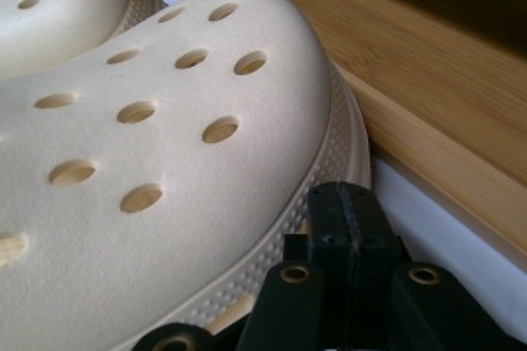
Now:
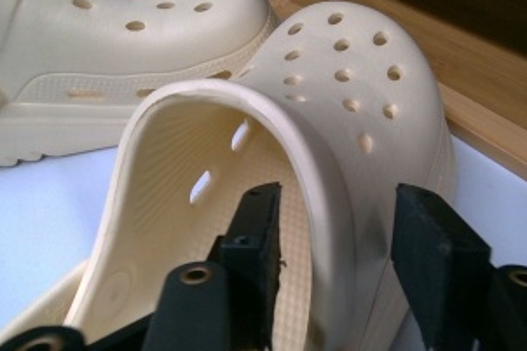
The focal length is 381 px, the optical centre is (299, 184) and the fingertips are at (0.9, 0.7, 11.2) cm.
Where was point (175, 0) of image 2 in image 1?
out of view
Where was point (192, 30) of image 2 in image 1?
[10, 35]
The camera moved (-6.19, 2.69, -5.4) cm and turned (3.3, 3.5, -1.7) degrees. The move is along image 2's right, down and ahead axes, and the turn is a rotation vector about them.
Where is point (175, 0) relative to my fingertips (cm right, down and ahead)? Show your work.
Match in image 1: out of view, so can't triangulate
Depth ≈ 20.3 cm
Right of the camera = (x - centre x) × depth / focal length = (175 - 299) × 20.3 / 381 = -6.6 cm
Down from the camera = (y - centre y) × depth / focal length = (0 - 184) × 20.3 / 381 = -9.8 cm
Offset = (right, down, depth) - fingertips = (-6.6, -9.8, 20.3) - (0.9, 0.7, 11.2) = (-7.5, -10.5, 9.1) cm
Between the fingers? no
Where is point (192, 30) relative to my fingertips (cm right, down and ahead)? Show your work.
Match in image 1: (10, 35)
Lens distortion: small
Without the rotation = (10, 35) rotated by (-3.3, -3.5, 1.7) degrees = (-17, 44)
Parallax in x = -17 - 192 = -209 px
Pixels from centre = -17 - 299 = -316 px
Depth = (focal length × move right - pixels from centre × move ahead) / parallax = (381 × (-6.19) - (-316) × (-5.4)) / (-209) = (-2358.39 - 1706.4) / (-209) = -4064.79 / (-209) = 19.4 cm
Right of the camera = (x - centre x) × depth / focal length = (192 - 299) × 19.4 / 381 = -5.4 cm
Down from the camera = (y - centre y) × depth / focal length = (30 - 184) × 19.4 / 381 = -7.8 cm
Offset = (right, down, depth) - fingertips = (-5.4, -7.8, 19.4) - (0.9, 0.7, 11.2) = (-6.3, -8.5, 8.2) cm
Between the fingers? no
